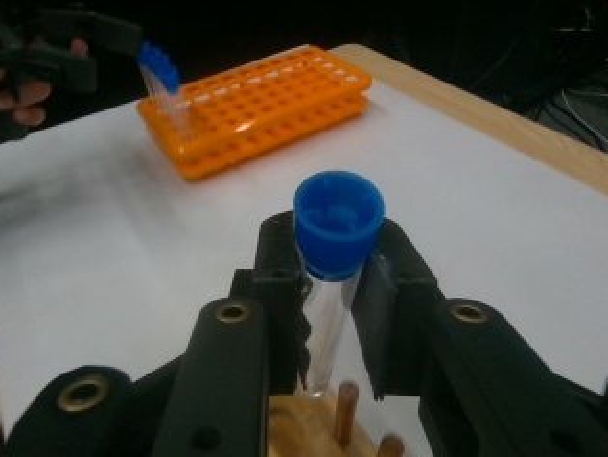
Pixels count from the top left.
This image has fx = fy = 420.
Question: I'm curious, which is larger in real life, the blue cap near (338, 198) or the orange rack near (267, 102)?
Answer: orange rack

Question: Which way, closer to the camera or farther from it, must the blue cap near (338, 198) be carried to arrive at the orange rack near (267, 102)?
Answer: farther

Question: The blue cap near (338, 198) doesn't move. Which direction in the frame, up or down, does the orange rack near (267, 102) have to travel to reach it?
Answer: down

